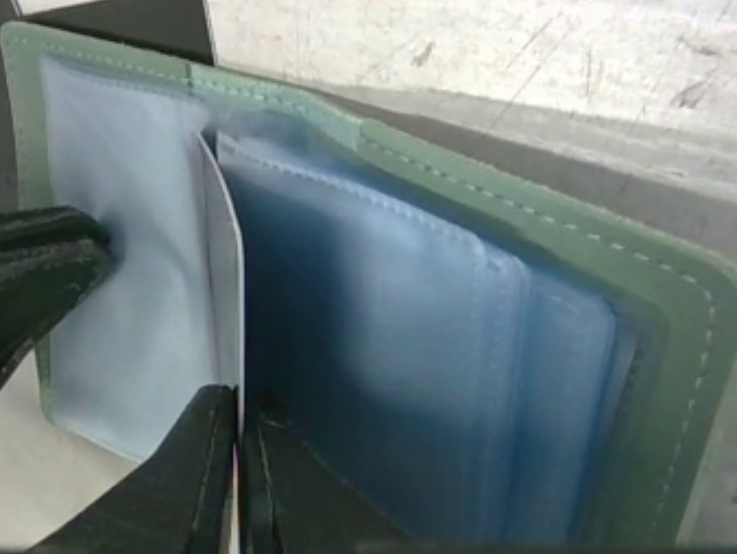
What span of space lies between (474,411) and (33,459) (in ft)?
0.628

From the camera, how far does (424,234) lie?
0.121 meters

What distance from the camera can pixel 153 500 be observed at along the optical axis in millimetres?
90

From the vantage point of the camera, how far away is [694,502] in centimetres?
11.7

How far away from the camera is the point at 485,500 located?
5.02 inches

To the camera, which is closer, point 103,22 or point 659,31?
point 659,31

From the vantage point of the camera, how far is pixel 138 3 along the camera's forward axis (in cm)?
15.6

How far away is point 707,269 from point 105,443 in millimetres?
163

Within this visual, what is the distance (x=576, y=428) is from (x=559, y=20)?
0.052m

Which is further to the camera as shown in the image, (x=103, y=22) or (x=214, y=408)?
(x=103, y=22)

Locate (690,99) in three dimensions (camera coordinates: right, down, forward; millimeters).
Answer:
(36, -20, 104)

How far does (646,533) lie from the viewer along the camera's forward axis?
12.2 cm

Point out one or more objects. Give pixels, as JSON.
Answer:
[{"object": "clear sleeve", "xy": [227, 282]}]

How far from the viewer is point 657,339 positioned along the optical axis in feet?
0.368

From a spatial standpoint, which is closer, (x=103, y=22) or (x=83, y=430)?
(x=103, y=22)

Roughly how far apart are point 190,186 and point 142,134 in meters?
0.015

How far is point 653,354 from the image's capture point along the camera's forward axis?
0.371ft

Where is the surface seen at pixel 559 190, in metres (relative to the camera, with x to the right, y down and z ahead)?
(0.025, -0.011, 0.118)
